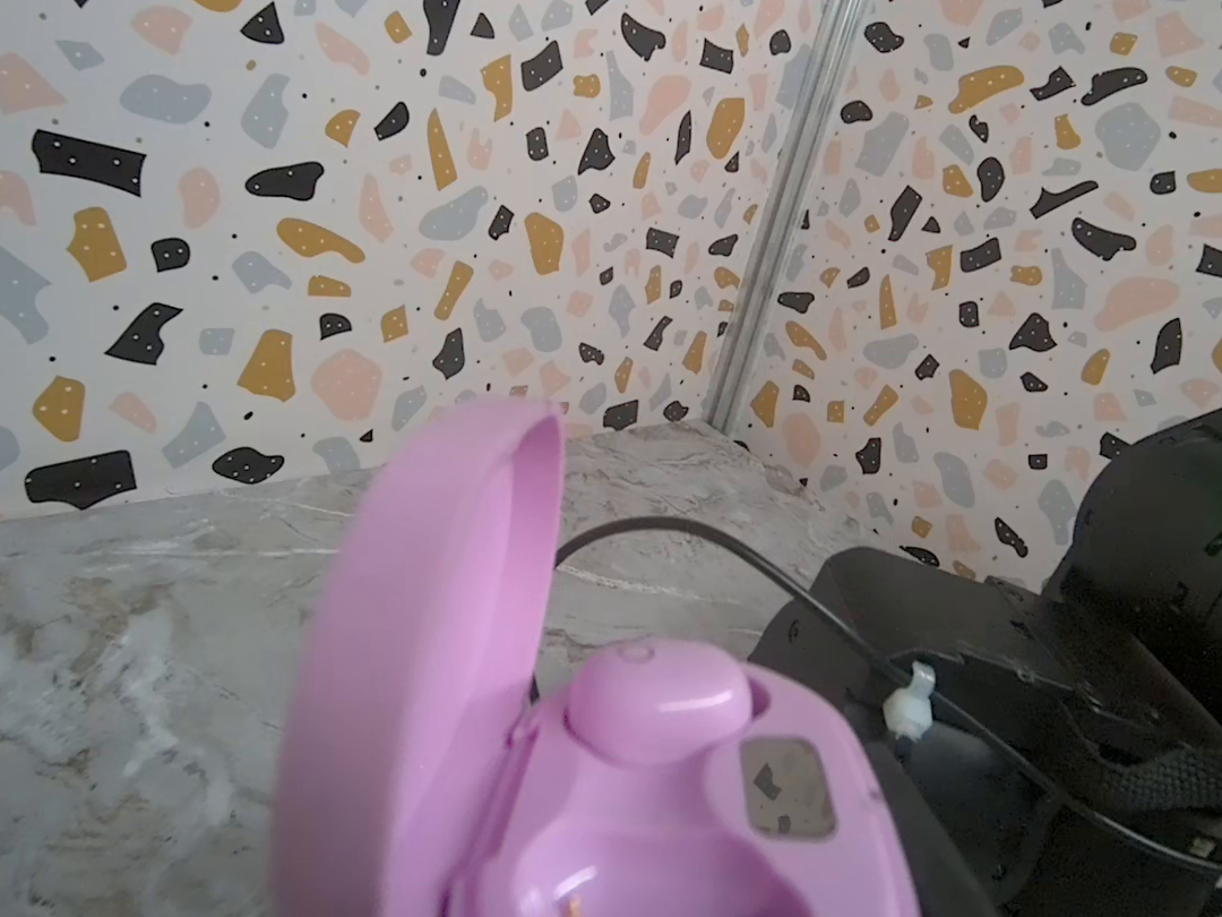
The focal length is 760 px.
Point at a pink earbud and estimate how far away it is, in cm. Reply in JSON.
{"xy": [654, 695], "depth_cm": 8.2}
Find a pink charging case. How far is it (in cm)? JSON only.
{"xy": [639, 842], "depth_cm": 6.9}
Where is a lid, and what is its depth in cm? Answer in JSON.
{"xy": [375, 893], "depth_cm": 5.2}
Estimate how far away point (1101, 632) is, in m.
0.205
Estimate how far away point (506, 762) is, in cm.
7.7
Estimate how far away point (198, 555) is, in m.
0.470
